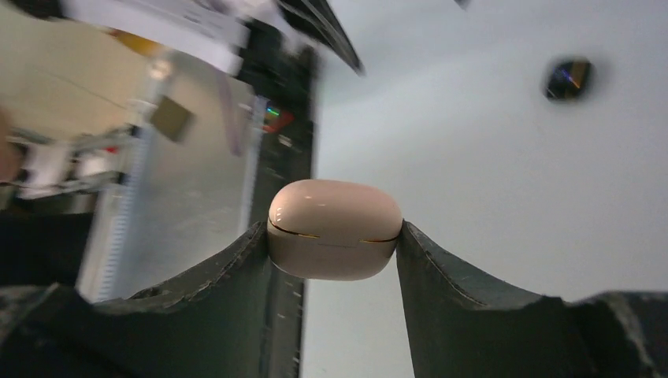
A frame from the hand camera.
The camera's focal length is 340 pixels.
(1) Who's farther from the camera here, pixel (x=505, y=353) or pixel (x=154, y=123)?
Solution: pixel (x=154, y=123)
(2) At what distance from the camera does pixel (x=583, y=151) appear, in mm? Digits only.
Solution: 368
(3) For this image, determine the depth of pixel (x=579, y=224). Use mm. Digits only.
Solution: 349
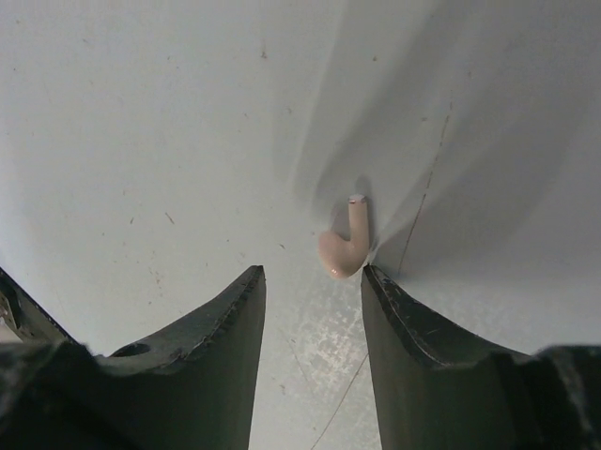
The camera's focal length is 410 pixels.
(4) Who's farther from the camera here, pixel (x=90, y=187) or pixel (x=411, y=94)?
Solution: pixel (x=90, y=187)
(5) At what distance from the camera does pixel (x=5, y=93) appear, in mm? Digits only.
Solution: 258
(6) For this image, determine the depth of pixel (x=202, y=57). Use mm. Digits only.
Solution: 153
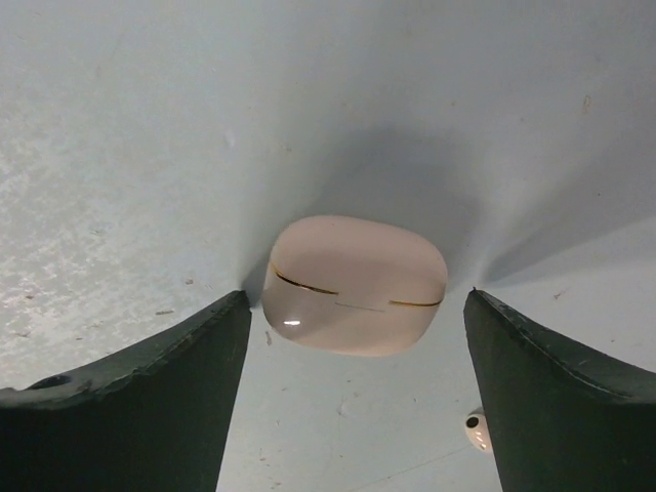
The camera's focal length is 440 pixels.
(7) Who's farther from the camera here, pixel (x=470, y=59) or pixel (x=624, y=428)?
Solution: pixel (x=470, y=59)
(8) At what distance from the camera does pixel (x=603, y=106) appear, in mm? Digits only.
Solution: 114
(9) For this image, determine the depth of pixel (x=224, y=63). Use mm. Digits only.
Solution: 108
